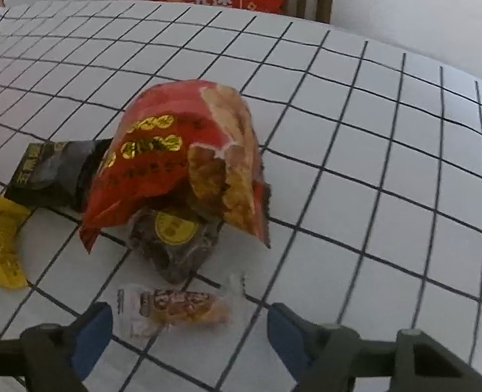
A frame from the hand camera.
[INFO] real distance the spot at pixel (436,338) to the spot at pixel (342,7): 0.931 meters.
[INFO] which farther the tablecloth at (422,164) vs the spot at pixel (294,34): The spot at pixel (294,34).
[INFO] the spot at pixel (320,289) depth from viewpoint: 0.175 meters.
